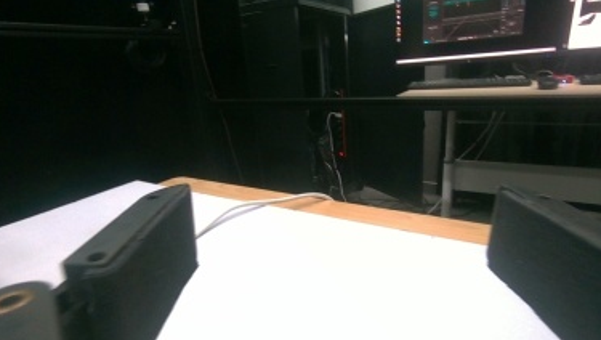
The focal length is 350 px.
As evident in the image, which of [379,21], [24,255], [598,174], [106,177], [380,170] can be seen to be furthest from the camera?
[380,170]

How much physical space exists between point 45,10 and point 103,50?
0.152 m

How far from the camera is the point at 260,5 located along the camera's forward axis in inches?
67.30

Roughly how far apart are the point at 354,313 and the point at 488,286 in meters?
0.138

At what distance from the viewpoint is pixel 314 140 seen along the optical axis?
211.5 cm

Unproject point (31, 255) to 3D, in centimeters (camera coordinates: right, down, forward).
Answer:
(-35.2, 11.2, 45.2)

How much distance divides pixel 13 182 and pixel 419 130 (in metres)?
1.816

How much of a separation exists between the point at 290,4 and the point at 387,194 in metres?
1.340

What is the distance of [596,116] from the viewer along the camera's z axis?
1.665 m

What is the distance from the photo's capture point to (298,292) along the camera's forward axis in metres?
0.346

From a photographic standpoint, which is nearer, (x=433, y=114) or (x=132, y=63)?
(x=132, y=63)

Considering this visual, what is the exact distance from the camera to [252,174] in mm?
1794

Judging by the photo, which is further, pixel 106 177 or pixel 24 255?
pixel 106 177

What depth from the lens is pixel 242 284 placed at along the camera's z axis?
1.200ft

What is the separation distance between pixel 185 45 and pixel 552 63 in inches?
57.40

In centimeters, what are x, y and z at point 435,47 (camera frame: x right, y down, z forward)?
(60.5, -55.0, 156.8)

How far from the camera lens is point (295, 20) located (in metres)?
1.659

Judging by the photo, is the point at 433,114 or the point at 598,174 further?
the point at 433,114

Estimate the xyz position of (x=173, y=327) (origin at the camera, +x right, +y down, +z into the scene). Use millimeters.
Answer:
(-113, 141, 308)

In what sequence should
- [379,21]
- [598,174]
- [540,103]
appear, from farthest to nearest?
1. [379,21]
2. [598,174]
3. [540,103]

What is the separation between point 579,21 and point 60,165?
5.864ft

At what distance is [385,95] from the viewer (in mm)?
2102

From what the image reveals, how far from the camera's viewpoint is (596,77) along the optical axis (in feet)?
3.822
